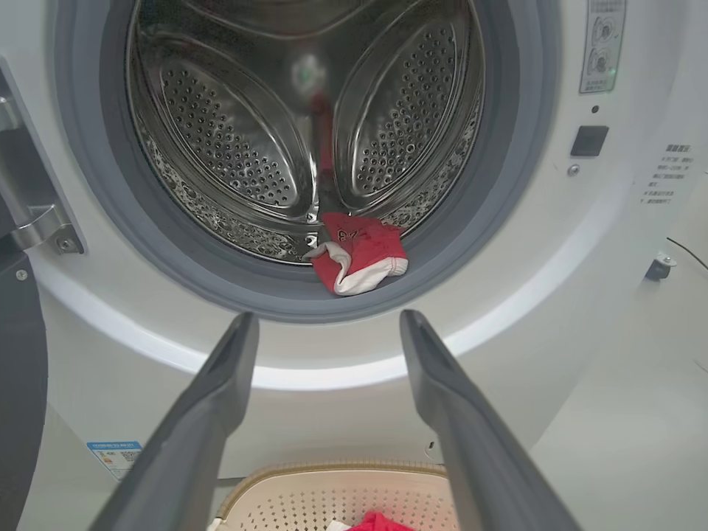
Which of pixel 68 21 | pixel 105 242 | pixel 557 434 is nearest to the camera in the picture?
pixel 68 21

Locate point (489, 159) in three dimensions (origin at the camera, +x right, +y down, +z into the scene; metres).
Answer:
(0.093, -0.072, 0.258)

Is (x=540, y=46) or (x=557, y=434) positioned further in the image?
(x=557, y=434)

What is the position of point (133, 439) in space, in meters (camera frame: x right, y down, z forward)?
(-0.245, 0.195, 0.371)

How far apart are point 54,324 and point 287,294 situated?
0.19 m

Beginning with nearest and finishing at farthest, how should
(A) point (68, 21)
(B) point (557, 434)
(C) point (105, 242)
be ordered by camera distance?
(A) point (68, 21)
(C) point (105, 242)
(B) point (557, 434)

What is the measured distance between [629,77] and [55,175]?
0.37 m

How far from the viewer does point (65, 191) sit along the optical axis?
0.727ft

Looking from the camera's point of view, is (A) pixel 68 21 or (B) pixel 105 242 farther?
(B) pixel 105 242

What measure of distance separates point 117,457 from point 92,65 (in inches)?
16.26

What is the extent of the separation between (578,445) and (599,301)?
419mm

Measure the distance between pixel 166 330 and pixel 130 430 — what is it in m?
0.16

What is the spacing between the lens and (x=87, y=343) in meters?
0.28

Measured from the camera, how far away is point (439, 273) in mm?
308

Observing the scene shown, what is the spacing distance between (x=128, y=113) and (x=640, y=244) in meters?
0.39

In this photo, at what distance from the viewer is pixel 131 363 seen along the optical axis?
0.985ft

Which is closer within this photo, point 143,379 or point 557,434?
point 143,379

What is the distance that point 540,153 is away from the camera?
0.26 meters

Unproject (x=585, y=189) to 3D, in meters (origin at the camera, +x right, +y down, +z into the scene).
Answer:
(0.167, -0.055, 0.272)

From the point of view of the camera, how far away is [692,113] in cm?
23.9

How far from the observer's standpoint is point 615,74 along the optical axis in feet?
0.76

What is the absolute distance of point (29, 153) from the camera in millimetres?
204

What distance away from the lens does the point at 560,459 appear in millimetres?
579
